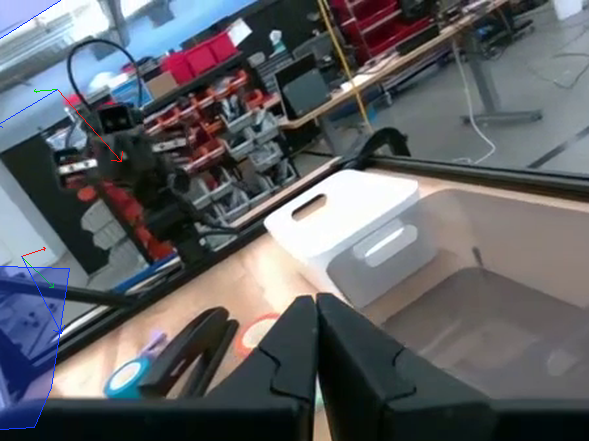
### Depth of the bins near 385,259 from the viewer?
15.4 inches from the camera.

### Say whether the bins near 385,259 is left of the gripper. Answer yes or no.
no

